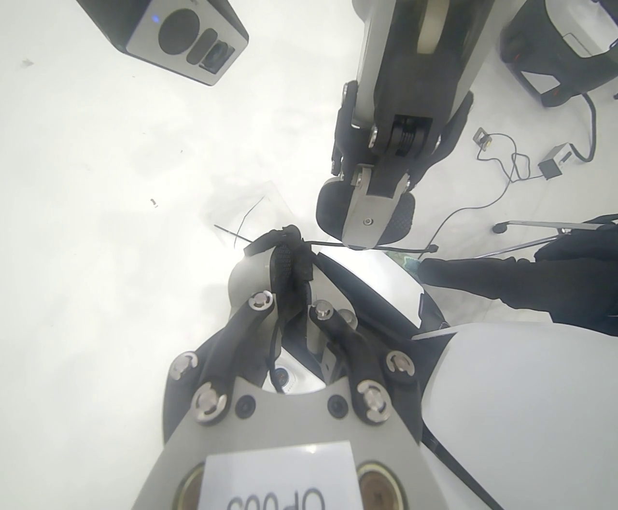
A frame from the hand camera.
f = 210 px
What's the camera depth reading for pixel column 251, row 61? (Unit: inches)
I'd say 12.8 in.

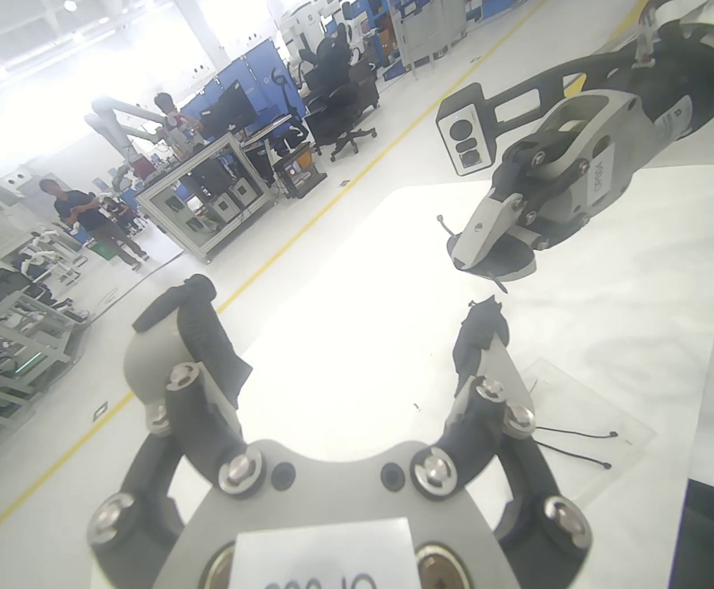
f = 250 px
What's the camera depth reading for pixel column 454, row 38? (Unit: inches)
I'd say 167.1 in.

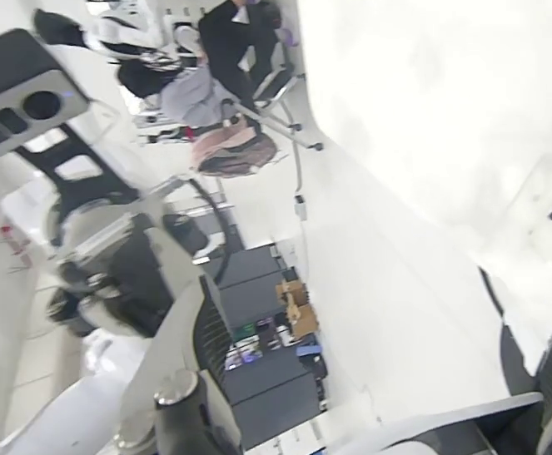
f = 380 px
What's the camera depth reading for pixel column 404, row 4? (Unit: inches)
I'd say 12.2 in.

